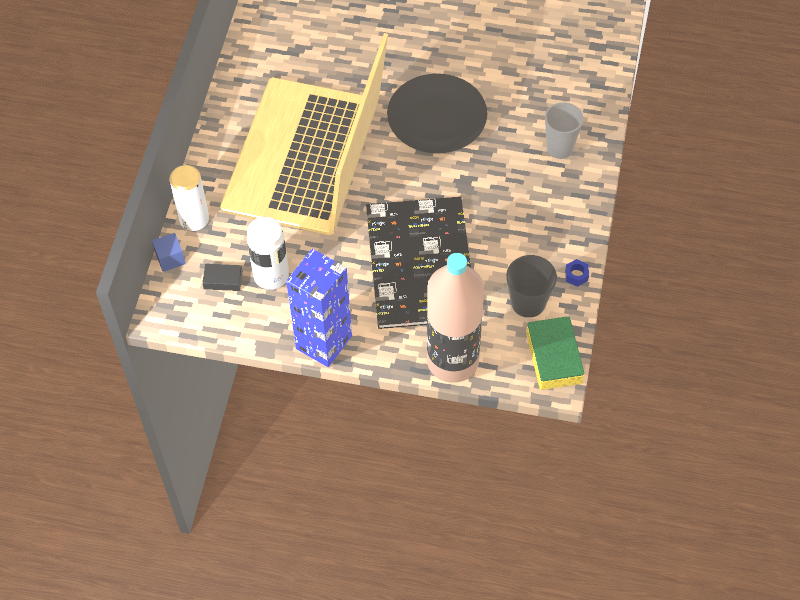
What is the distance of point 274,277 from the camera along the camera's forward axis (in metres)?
2.604

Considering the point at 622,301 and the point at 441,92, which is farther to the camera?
the point at 622,301

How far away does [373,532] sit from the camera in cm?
333.1

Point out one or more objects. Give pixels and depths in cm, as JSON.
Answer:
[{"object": "book", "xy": [411, 254], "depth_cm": 266.1}, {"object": "cube", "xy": [168, 252], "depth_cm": 263.4}]

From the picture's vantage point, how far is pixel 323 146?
2.782 metres

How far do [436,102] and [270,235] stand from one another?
0.498 meters

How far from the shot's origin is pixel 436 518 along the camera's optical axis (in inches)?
131.74

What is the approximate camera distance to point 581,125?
8.876 ft

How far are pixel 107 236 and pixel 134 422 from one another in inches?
20.42

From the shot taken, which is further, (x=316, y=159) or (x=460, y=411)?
(x=460, y=411)

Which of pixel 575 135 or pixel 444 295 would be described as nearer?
pixel 444 295

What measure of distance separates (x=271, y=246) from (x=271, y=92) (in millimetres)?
440

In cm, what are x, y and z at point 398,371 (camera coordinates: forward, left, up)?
(255.8, 0.3, -12.0)

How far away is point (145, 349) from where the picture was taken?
273.4 centimetres

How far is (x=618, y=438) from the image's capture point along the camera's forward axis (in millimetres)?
3440

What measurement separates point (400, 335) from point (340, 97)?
51.5cm

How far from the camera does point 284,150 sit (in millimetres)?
2780

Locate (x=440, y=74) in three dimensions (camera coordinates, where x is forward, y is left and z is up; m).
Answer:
(2.855, -0.076, 0.423)
